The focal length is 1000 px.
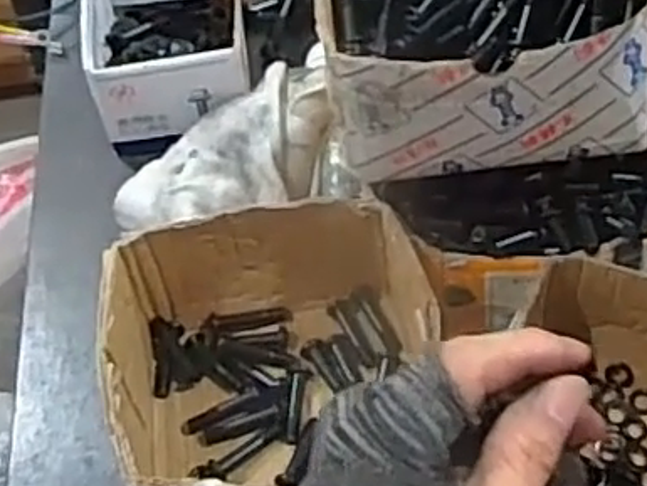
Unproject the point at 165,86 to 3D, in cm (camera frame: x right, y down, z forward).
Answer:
(-8.8, -8.9, 58.0)

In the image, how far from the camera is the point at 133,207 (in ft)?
1.804

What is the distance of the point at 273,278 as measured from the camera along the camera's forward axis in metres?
0.524

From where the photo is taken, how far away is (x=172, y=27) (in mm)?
654

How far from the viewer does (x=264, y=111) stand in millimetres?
556

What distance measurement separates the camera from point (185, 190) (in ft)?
1.778

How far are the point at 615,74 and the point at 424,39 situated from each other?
0.083 metres

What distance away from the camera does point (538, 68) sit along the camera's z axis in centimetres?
40.0

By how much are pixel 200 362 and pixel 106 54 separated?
22.3cm

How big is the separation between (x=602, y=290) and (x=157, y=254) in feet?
0.691

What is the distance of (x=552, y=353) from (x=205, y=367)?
0.765 feet

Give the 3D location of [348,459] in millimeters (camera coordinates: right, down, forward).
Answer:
(8, 65, 302)

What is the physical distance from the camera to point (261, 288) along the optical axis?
525mm

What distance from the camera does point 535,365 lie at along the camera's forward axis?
319mm

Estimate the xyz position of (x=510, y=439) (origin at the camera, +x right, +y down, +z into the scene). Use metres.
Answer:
(0.059, 0.062, 0.315)

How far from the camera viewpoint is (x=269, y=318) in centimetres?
52.7

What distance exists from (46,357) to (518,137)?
0.269m

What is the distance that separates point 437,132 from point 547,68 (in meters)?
0.057
